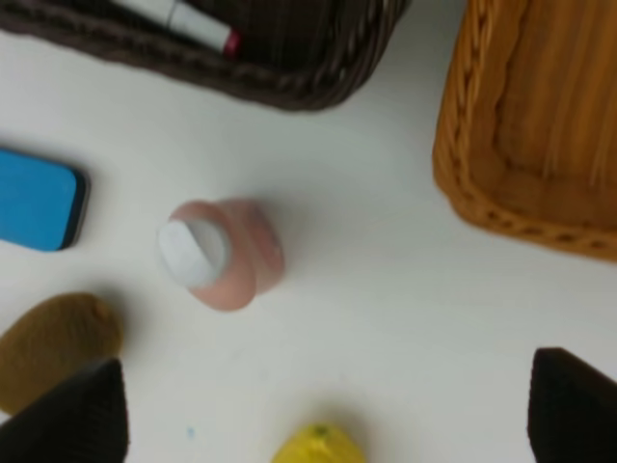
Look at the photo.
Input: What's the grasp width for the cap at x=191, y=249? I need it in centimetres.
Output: Approximately 2.5 cm.
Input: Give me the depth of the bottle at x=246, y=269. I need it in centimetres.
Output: Roughly 25.2 cm.
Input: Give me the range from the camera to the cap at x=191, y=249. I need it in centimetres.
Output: 22.5 cm.
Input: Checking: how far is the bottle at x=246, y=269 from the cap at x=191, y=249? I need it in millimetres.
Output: My estimate is 34 mm.
